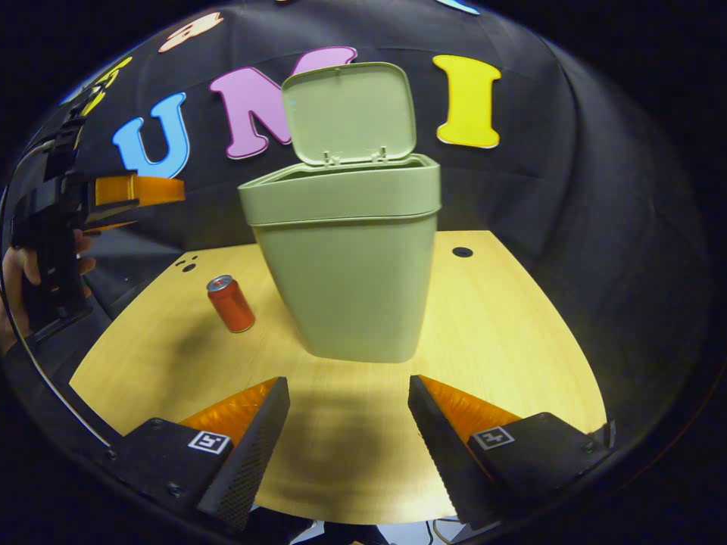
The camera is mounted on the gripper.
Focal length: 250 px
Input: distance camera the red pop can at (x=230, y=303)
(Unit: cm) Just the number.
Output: 38.2
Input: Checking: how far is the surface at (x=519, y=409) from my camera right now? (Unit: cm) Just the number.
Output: 23.0
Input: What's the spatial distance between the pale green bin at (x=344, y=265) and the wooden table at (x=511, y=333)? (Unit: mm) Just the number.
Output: 324
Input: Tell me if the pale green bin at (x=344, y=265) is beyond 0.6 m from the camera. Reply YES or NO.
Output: NO
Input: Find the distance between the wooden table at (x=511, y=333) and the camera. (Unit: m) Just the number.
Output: 0.352
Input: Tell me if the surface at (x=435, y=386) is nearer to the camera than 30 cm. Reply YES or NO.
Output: YES
